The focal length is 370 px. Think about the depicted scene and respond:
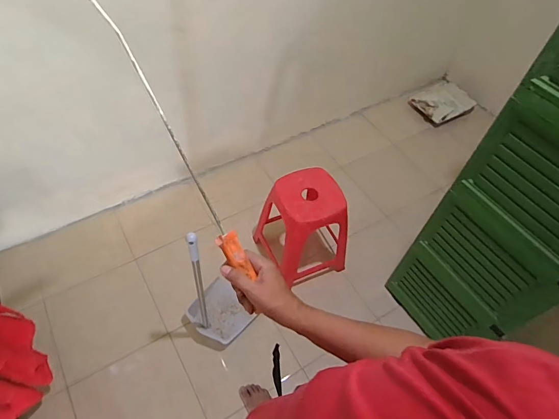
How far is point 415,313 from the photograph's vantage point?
5.325ft

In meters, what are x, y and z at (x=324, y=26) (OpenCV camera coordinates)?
(0.221, -0.908, 1.856)

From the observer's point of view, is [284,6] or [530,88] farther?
[284,6]

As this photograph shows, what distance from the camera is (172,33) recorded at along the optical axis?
151.3cm

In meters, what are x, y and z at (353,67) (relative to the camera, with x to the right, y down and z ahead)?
(0.457, -0.875, 2.310)

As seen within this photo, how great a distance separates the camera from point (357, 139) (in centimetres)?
225.3

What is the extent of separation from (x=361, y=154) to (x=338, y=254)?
2.538ft

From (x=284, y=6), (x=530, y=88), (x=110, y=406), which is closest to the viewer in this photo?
(x=530, y=88)

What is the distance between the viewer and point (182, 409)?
1451mm

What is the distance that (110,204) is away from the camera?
1835mm

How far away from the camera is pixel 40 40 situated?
1256mm

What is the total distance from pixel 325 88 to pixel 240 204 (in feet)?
2.661

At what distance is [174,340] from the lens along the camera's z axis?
1.565 metres

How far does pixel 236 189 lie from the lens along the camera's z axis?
2135mm

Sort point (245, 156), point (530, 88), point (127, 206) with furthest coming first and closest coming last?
point (245, 156) → point (127, 206) → point (530, 88)

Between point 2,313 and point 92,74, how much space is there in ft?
2.851

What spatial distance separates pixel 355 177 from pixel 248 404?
4.114ft

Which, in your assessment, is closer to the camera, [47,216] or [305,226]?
[305,226]

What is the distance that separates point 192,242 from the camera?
959 millimetres

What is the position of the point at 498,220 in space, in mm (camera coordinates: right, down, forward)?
(621, 31, 1063)

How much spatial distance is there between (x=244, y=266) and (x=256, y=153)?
1.569 m

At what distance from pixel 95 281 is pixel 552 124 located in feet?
5.749

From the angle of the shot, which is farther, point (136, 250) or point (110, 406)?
point (136, 250)
